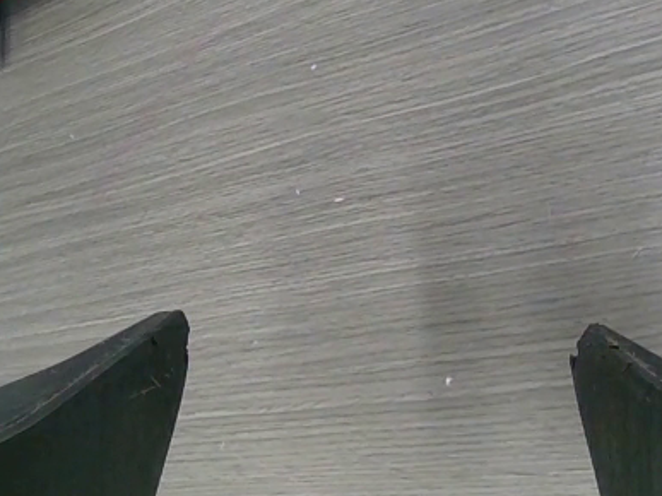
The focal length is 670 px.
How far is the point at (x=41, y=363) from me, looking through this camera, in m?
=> 0.371 meters
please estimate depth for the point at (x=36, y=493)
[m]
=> 0.090 meters
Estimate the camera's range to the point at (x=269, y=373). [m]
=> 0.299 meters
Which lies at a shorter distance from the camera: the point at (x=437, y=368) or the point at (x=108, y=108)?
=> the point at (x=437, y=368)
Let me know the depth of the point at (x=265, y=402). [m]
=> 0.299 meters
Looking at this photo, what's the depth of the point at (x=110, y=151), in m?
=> 0.364 meters
